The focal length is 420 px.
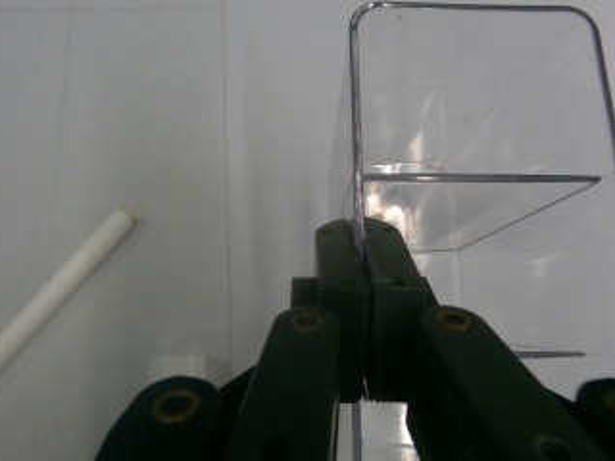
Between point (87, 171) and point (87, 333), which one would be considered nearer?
point (87, 333)

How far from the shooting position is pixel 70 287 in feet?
0.675

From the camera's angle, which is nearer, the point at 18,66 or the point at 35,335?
the point at 35,335

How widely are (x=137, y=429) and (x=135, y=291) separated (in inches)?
6.84

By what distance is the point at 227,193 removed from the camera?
23.1 centimetres

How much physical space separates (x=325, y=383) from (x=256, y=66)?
0.231m

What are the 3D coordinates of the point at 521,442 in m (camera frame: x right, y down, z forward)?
(0.025, 0.025, 0.048)

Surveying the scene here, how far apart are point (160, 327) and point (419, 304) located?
166 mm

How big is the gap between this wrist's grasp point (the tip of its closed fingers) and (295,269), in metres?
0.111

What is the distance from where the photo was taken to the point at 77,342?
20.7 centimetres

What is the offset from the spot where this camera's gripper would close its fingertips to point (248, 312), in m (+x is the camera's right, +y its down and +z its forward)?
(-0.041, 0.035, 0.102)

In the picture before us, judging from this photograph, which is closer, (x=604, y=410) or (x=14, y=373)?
(x=604, y=410)

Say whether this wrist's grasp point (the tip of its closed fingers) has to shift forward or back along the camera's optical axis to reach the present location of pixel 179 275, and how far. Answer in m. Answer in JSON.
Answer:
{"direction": "forward", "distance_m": 0.105}

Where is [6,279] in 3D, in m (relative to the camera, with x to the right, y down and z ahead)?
(-0.152, 0.025, 0.213)

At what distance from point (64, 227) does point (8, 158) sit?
0.173 feet

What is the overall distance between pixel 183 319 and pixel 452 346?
172 millimetres

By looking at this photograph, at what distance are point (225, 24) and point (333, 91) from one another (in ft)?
0.264

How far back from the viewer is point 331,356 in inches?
2.52

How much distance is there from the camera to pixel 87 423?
197 mm

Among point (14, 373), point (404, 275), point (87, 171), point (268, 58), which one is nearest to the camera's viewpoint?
point (404, 275)

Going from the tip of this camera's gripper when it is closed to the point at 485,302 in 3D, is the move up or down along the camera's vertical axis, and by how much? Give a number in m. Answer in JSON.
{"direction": "down", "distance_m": 0.031}

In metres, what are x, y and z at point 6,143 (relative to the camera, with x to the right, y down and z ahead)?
(-0.166, -0.048, 0.233)

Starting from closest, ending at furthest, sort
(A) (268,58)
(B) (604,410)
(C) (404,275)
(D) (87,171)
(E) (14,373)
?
(B) (604,410)
(C) (404,275)
(E) (14,373)
(D) (87,171)
(A) (268,58)

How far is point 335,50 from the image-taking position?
0.258 m

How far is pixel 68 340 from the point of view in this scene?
207 mm

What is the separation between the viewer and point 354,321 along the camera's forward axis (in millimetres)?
80

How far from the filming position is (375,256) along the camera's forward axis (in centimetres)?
8.9
